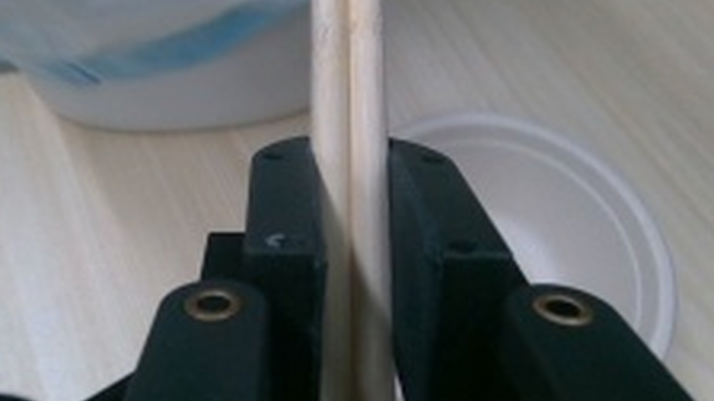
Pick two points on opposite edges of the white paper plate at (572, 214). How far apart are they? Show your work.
Real size ~ 11.1 cm
Edges: (462, 116), (671, 325)
Size in the image = sqrt((671 - 462)**2 + (325 - 116)**2) = 296 px
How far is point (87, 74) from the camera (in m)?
0.291
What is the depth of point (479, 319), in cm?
7.3
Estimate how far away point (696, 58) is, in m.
0.368
